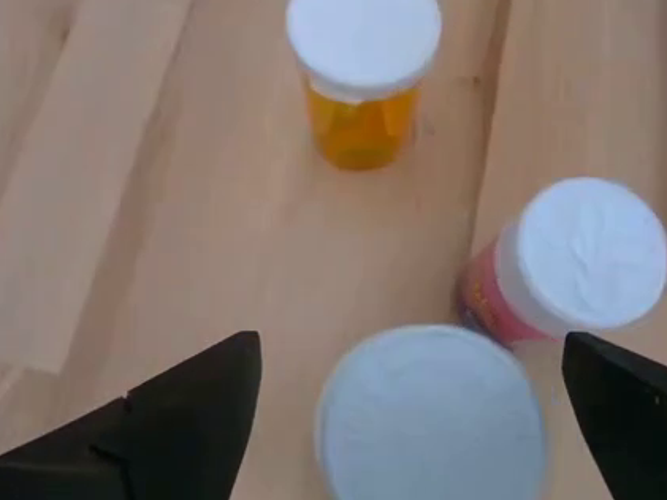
(1) To decrease the gap between the pink bottle near (563,272) and the white-capped bottle near (430,431) by moving only the pink bottle near (563,272), do I sweep it right or left in the image?
Solution: Left.
(2) After a horizontal flip of the image, would the pink bottle near (563,272) sit on the right side of the white-capped bottle near (430,431)?
Solution: No.
(3) With y growing downward, would a filter keeping objects whose y is smaller than the y of the pink bottle near (563,272) keep the white-capped bottle near (430,431)?
Solution: No.
